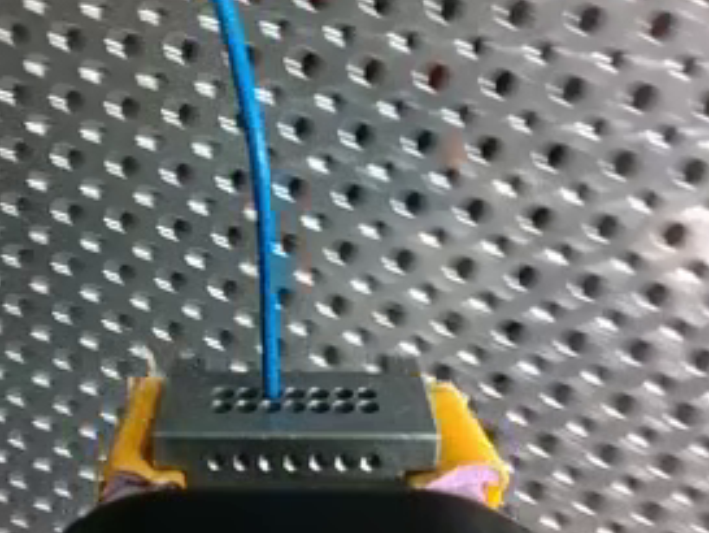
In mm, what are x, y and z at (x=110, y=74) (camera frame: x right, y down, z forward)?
(-81, -64, 258)

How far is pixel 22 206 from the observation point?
0.912ft

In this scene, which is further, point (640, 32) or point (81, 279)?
point (81, 279)

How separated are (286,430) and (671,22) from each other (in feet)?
0.603

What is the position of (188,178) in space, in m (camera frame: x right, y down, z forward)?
(-0.057, -0.031, 0.267)

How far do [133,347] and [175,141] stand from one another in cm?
8.2

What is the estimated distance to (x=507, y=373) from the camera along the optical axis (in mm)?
275

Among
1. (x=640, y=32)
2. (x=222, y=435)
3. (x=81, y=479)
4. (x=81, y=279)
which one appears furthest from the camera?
(x=81, y=479)

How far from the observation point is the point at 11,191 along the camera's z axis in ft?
0.903

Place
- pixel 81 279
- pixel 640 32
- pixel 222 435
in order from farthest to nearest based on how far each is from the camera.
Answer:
1. pixel 81 279
2. pixel 640 32
3. pixel 222 435

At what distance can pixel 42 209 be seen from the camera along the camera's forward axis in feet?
0.906

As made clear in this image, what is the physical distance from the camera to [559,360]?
271 mm

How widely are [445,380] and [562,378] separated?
39mm

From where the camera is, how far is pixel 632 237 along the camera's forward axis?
0.255m

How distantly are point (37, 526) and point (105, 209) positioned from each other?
0.490 ft

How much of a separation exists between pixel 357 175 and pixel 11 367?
159 millimetres

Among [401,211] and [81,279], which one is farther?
[81,279]

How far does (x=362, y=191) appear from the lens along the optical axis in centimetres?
26.3

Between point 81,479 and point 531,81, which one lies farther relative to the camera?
point 81,479

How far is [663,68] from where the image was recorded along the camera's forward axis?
0.783 ft

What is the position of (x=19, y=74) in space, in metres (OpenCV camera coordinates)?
(-0.114, -0.066, 0.261)

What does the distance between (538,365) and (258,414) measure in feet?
0.585

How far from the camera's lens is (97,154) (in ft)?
0.875
